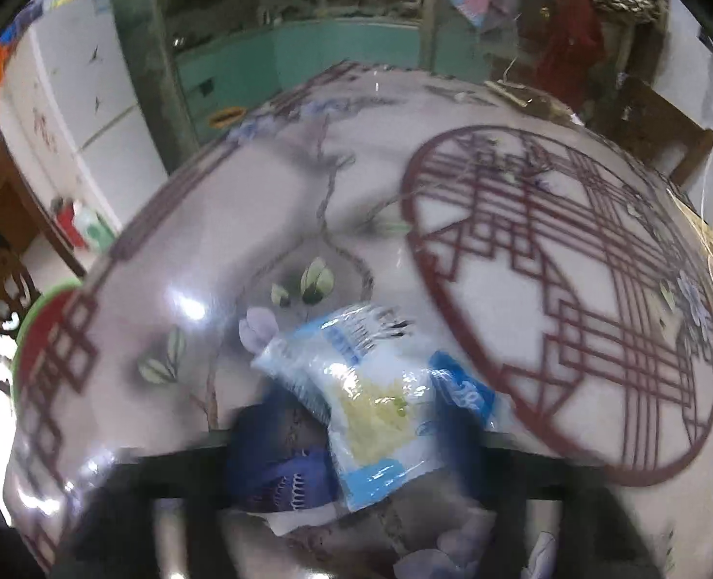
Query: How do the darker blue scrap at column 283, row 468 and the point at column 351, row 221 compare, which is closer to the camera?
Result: the darker blue scrap at column 283, row 468
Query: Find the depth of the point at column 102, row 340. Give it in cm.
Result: about 15.2 cm
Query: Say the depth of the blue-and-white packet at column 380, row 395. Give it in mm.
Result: about 111 mm
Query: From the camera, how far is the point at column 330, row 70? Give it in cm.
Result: about 46.1 cm
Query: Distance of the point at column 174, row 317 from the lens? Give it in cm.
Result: about 16.3 cm
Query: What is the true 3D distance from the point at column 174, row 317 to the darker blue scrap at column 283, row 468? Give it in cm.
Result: about 11.4 cm
